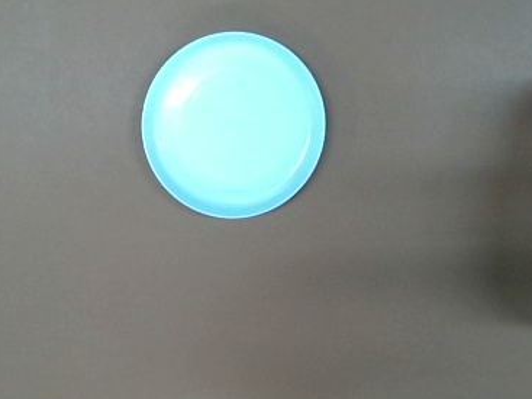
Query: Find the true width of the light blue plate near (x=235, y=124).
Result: 18.3 centimetres, roughly.
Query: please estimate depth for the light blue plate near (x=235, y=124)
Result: It's roughly 57.1 centimetres from the lens.
